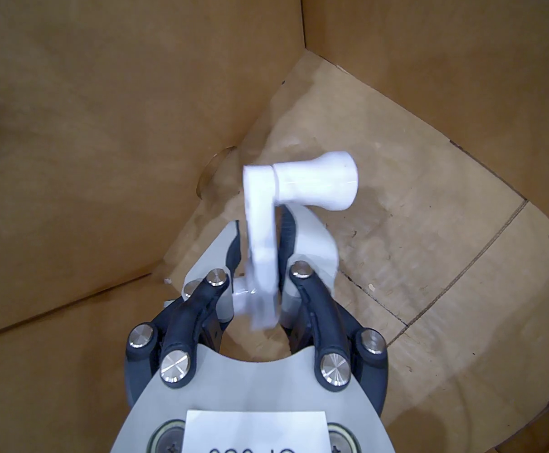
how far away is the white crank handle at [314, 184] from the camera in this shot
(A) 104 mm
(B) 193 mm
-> A
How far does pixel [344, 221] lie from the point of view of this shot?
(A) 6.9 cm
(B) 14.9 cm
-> B
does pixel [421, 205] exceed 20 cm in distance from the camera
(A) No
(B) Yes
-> A
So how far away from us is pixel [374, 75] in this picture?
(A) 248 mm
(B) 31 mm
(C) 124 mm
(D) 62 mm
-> C
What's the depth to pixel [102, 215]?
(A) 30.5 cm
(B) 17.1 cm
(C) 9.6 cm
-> C
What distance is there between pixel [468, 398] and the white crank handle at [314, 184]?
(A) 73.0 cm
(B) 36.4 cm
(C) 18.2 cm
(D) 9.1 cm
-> C
